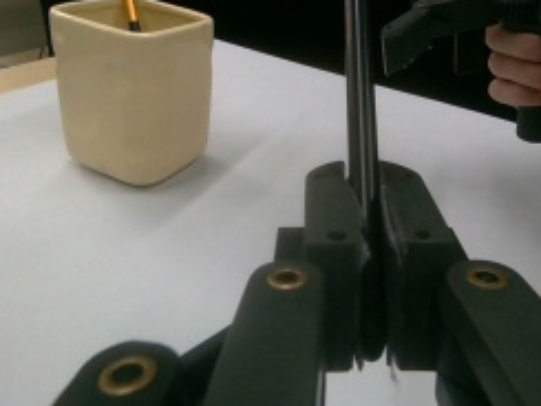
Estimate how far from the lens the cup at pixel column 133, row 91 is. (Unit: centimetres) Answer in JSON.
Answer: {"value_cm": 29.6}
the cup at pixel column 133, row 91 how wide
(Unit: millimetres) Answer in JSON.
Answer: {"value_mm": 97}
